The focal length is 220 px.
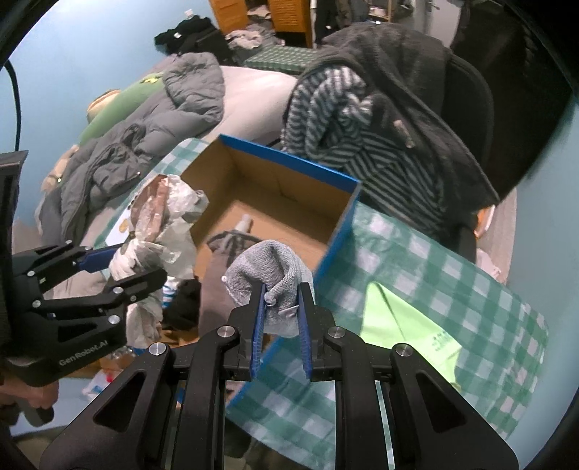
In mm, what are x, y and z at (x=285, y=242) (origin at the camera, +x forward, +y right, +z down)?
(336, 8, 12)

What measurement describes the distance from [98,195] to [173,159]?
67.8 centimetres

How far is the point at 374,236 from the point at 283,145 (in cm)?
35.3

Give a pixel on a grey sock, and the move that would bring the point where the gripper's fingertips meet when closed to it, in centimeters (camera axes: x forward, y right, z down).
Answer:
[270, 268], offset (-1.0, -0.7, -1.8)

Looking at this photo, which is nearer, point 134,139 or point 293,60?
point 134,139

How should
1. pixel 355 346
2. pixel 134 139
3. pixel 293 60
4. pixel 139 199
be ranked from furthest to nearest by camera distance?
pixel 293 60
pixel 134 139
pixel 139 199
pixel 355 346

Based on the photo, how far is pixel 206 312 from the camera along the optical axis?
269 mm

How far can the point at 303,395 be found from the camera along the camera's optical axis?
23.9 cm

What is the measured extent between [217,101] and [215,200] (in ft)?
2.654

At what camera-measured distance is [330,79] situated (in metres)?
0.349

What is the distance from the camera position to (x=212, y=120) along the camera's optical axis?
2.824 ft

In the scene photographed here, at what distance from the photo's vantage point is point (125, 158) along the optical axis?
80.3 centimetres

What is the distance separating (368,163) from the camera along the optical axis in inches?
19.14

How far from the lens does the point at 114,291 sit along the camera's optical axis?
109 mm

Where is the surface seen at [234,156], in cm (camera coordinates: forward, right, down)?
(34.2, -7.4, -12.7)

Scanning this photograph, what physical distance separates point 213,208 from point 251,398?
0.314 m

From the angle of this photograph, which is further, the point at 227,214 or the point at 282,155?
the point at 227,214

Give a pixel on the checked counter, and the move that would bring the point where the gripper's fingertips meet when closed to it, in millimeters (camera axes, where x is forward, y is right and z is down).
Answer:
(434, 271), offset (144, 230, 20)

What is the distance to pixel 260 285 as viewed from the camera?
11.4 cm
